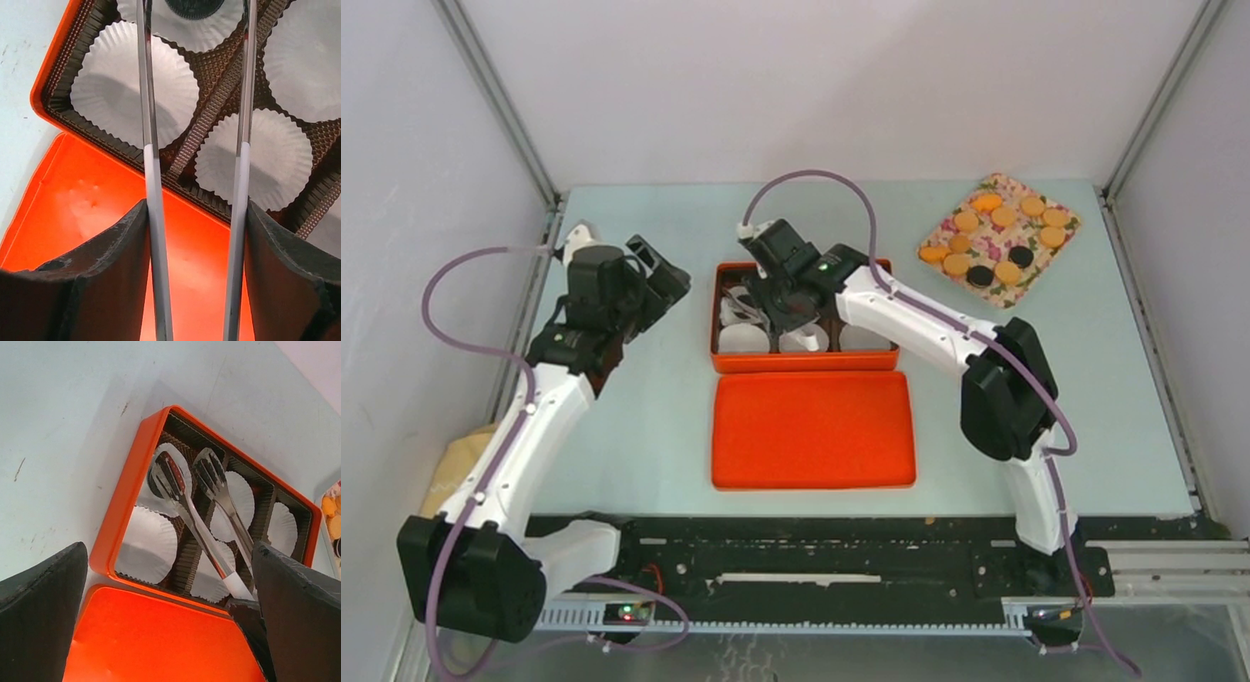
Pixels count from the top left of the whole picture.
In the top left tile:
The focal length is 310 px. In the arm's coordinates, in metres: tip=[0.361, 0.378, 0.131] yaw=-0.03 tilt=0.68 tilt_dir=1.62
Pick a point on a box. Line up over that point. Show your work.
Box: at (50, 107)
Going straight down, the gripper lands at: (205, 167)
Error right in the picture ≈ -0.106 m
Error up in the picture ≈ 0.046 m
Picture right, in the arm's axes = (cos(yaw), sin(yaw)) = (cos(-0.03), sin(-0.03)) = (1.000, -0.030)
Picture up, in the arm's axes = (-sin(yaw), cos(yaw)) = (0.030, 1.000)
Move = error right × picture right + error up × picture up = -0.106 × (1.000, -0.030) + 0.046 × (0.030, 1.000) = (-0.105, 0.049) m
Goal = tip + move = (0.361, 0.378) + (-0.105, 0.049) = (0.256, 0.427) m
Length of the move = √((-0.105)² + 0.049²) = 0.116 m
Lined up before the move (within 0.02 m)? 0.116 ≥ 0.02, so no
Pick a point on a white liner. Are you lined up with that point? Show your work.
White liner: at (134, 81)
Going straight down, the gripper lands at: (205, 167)
Error right in the picture ≈ -0.057 m
Error up in the picture ≈ 0.065 m
Picture right, in the arm's axes = (cos(yaw), sin(yaw)) = (cos(-0.03), sin(-0.03)) = (1.000, -0.030)
Picture up, in the arm's axes = (-sin(yaw), cos(yaw)) = (0.030, 1.000)
Move = error right × picture right + error up × picture up = -0.057 × (1.000, -0.030) + 0.065 × (0.030, 1.000) = (-0.055, 0.067) m
Goal = tip + move = (0.361, 0.378) + (-0.055, 0.067) = (0.306, 0.445) m
Length of the move = √((-0.055)² + 0.067²) = 0.087 m
Lined up (within 0.02 m)? 0.087 ≥ 0.02, so no
